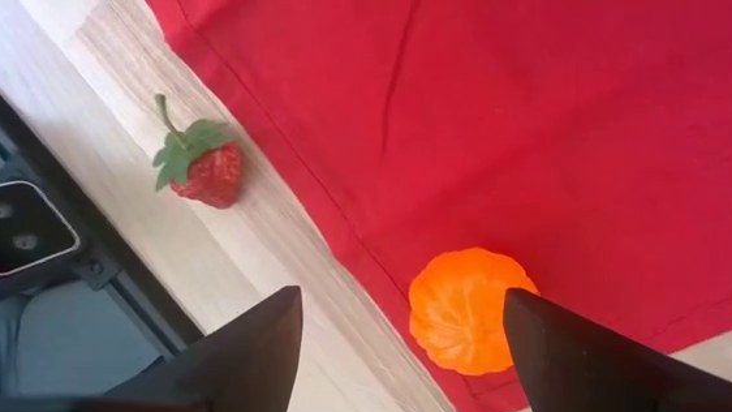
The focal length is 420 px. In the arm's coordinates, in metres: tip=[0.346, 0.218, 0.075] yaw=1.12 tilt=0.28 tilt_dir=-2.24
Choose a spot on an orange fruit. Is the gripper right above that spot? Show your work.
Orange fruit: pixel (468, 310)
Going straight down, the gripper lands at: (447, 223)
Error right in the picture ≈ 0.013 m
Error up in the picture ≈ -0.024 m
Picture right, in the arm's axes = (cos(yaw), sin(yaw)) = (cos(1.12), sin(1.12)) = (0.436, 0.900)
Picture up, in the arm's axes = (-sin(yaw), cos(yaw)) = (-0.900, 0.436)
Move = error right · picture right + error up · picture up = 0.013 · (0.436, 0.900) + (-0.024) · (-0.900, 0.436) = (0.027, 0.001) m
New position = tip + move = (0.346, 0.218) + (0.027, 0.001) = (0.373, 0.219) m
Distance to move = √(0.027² + 0.001²) = 0.027 m
Lined up (within 0.02 m)? 0.027 ≥ 0.02, so no
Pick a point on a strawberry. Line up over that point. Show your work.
Strawberry: pixel (206, 171)
Going straight down, the gripper lands at: (447, 223)
Error right in the picture ≈ -0.097 m
Error up in the picture ≈ 0.022 m
Picture right, in the arm's axes = (cos(yaw), sin(yaw)) = (cos(1.12), sin(1.12)) = (0.436, 0.900)
Picture up, in the arm's axes = (-sin(yaw), cos(yaw)) = (-0.900, 0.436)
Move = error right · picture right + error up · picture up = -0.097 · (0.436, 0.900) + 0.022 · (-0.900, 0.436) = (-0.062, -0.078) m
New position = tip + move = (0.346, 0.218) + (-0.062, -0.078) = (0.284, 0.140) m
Distance to move = √((-0.062)² + (-0.078)²) = 0.100 m
Lined up to begin with (within 0.02 m)? 0.100 ≥ 0.02, so no
